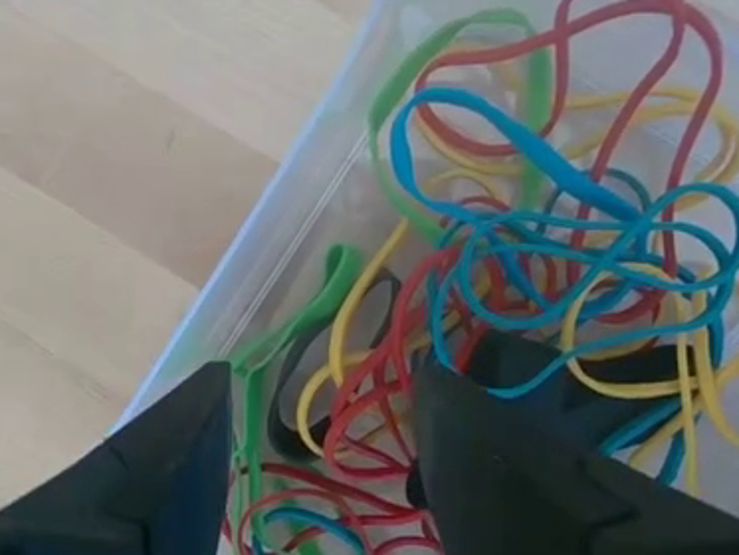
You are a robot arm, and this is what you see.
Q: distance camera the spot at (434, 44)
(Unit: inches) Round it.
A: Approximately 7 in
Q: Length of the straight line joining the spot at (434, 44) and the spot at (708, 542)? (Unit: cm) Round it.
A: Approximately 17 cm
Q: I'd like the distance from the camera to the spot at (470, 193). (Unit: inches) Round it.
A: Approximately 8 in
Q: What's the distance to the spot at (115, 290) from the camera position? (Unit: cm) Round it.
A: Approximately 20 cm
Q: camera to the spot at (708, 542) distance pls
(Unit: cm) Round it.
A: Approximately 5 cm
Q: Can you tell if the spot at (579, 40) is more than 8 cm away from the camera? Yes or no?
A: Yes
